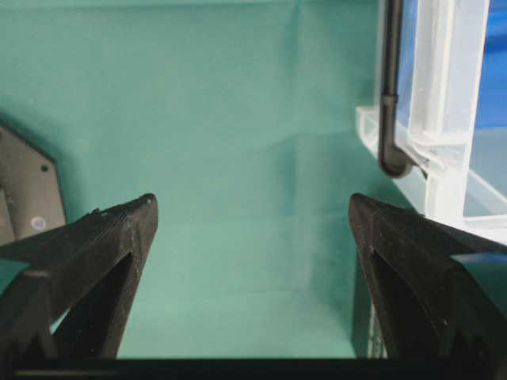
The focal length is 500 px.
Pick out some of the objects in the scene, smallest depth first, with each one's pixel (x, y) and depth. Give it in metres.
- clear plastic container: [451, 109], 0.226 m
- black metal bracket: [394, 162], 0.299 m

